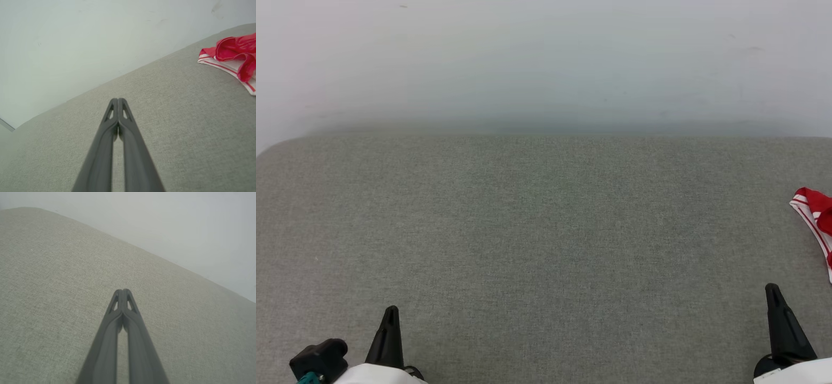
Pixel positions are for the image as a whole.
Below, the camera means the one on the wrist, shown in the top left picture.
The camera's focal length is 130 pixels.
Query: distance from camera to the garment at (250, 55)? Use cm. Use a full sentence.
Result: The garment at (250, 55) sits 19.4 cm from the camera.
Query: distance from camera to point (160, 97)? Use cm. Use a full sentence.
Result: Point (160, 97) sits 27.5 cm from the camera.
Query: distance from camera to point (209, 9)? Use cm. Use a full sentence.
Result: Point (209, 9) sits 52.1 cm from the camera.
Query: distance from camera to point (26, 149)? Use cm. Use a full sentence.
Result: Point (26, 149) sits 36.4 cm from the camera.
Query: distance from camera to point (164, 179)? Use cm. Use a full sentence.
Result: Point (164, 179) sits 16.5 cm from the camera.
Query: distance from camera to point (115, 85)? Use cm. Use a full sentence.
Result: Point (115, 85) sits 42.0 cm from the camera.
